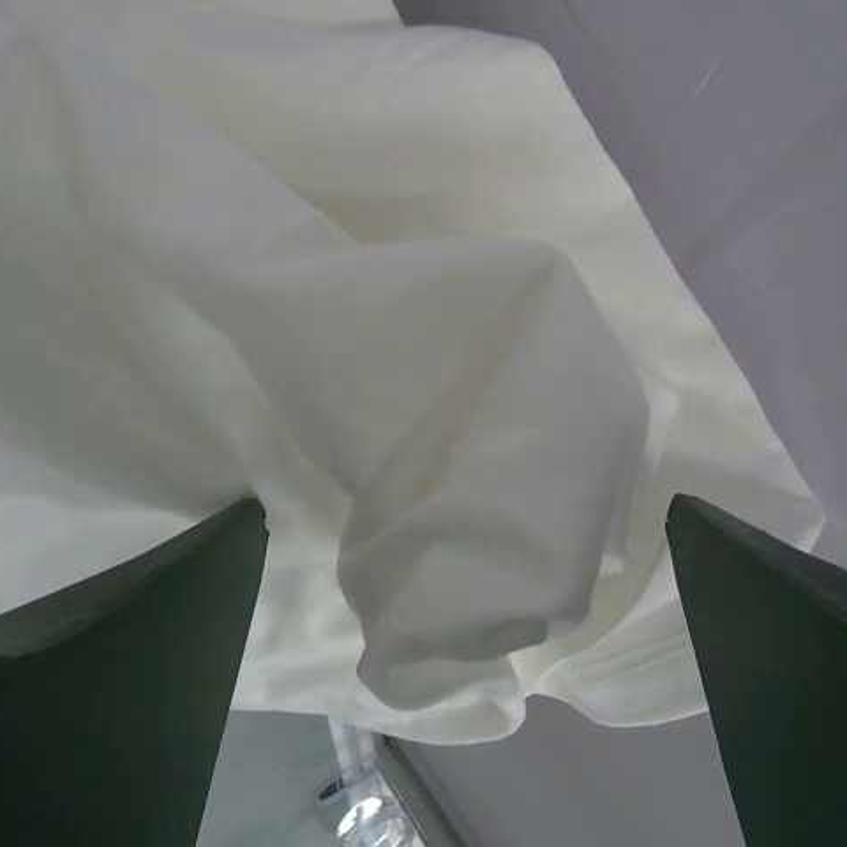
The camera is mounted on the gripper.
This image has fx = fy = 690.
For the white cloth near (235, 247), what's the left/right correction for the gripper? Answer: left: 3.8cm
